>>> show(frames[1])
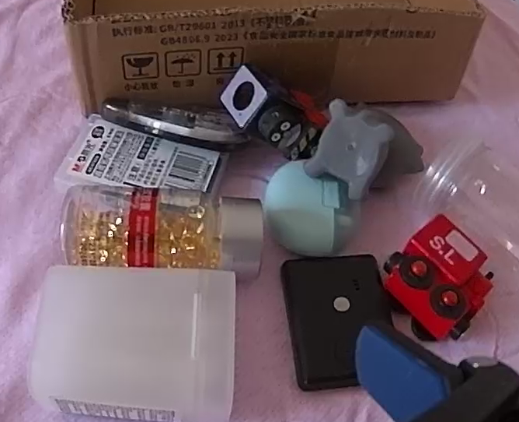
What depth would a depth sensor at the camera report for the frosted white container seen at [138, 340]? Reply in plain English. About 0.223 m.
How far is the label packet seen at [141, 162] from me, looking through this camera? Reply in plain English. 0.316 m from the camera.
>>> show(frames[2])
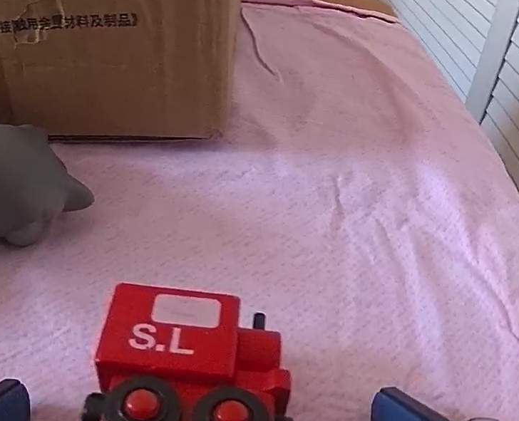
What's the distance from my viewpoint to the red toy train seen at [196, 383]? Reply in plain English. Depth: 0.124 m.
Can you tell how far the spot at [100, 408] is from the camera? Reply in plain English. The spot at [100, 408] sits about 0.119 m away.
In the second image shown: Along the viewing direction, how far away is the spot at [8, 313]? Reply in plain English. The spot at [8, 313] sits about 0.163 m away.
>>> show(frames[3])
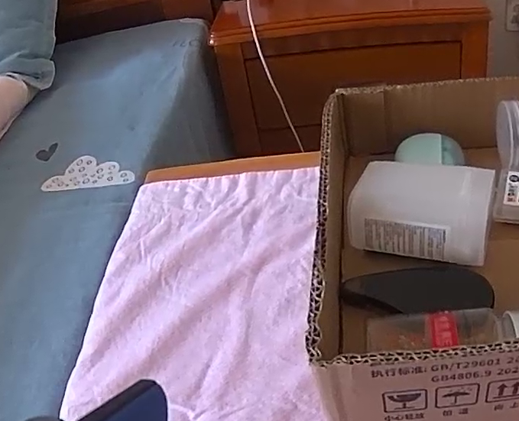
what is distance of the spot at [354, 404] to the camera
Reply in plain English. I'd say 0.246 m.
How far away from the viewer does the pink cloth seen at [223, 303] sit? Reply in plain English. Somewhere near 0.372 m.
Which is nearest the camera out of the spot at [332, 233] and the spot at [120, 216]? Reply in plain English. The spot at [332, 233] is nearer.
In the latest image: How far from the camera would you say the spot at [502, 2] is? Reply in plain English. About 1.231 m from the camera.
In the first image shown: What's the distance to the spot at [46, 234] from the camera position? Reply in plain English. 0.292 m.
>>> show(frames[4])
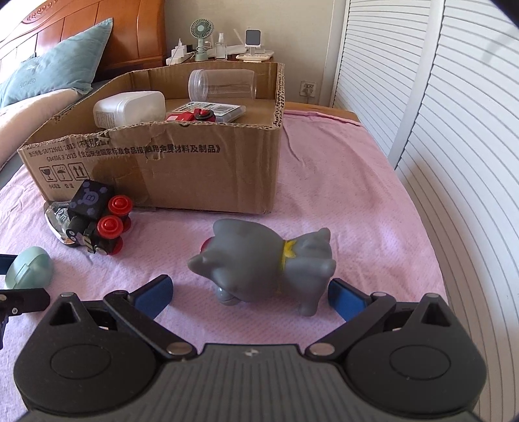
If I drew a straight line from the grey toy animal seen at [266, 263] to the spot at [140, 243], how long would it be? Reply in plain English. Roughly 0.105 m in a straight line.
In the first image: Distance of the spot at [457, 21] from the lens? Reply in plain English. Estimated at 0.323 m.
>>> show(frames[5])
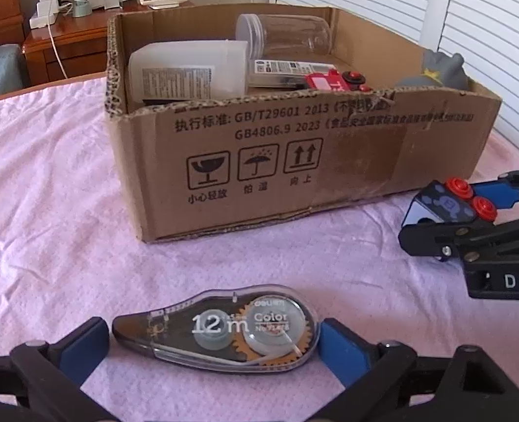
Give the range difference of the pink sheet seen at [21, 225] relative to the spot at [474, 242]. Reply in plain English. About 0.037 m further away.
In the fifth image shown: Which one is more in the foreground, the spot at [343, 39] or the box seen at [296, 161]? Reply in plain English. That would be the box seen at [296, 161].
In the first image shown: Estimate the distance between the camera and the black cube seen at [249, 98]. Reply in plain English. Estimated at 0.325 m.
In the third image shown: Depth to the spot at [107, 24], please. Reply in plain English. Estimated at 1.102 m.
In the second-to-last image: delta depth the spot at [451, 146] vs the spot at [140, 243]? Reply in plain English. Estimated 0.136 m.
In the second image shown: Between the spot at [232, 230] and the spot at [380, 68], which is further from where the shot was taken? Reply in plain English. Probably the spot at [380, 68].
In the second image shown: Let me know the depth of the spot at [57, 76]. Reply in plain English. 0.210 m.
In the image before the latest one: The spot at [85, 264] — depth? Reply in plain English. Close to 0.156 m.
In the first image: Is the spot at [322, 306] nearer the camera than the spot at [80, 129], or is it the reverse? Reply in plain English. The spot at [322, 306].
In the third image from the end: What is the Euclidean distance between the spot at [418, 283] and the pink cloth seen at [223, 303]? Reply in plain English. Somewhere around 0.130 m.
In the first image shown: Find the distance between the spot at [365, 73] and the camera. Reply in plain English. About 0.347 m.
